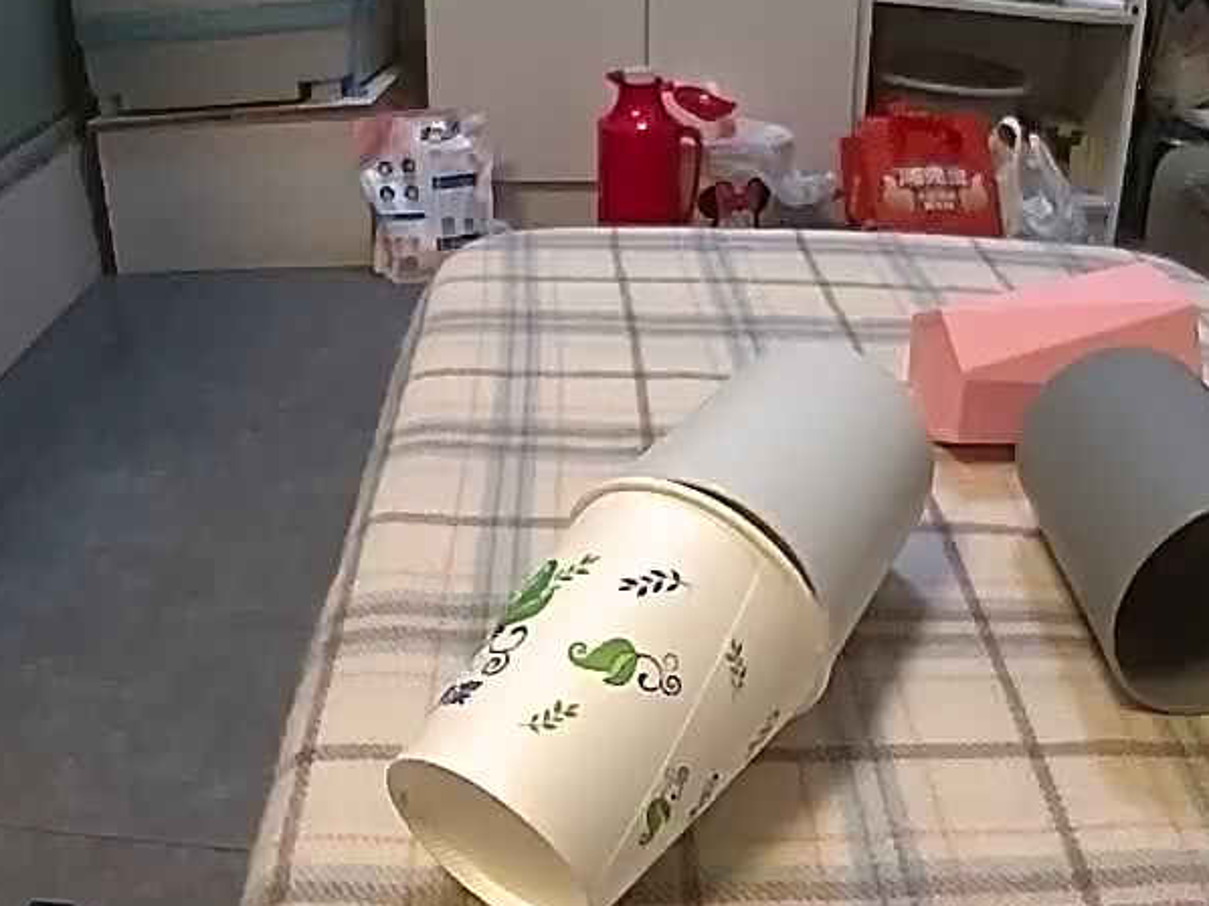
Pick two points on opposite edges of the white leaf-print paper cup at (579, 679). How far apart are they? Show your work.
Physical size ≈ 5.8 cm
Edges: (503, 611), (713, 798)
Size in the image = √((713 - 503)² + (798 - 611)²) = 281 px
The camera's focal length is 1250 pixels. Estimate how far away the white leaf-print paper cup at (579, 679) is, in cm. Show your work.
Depth = focal length × physical size / size in the image = 1250 × 5.8 / 281 = 25.8 cm
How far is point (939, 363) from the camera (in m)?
0.425
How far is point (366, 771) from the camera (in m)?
0.302
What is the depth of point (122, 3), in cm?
173.7
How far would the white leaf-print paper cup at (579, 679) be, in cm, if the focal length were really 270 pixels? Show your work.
Depth = focal length × physical size / size in the image = 270 × 5.8 / 281 = 5.6 cm
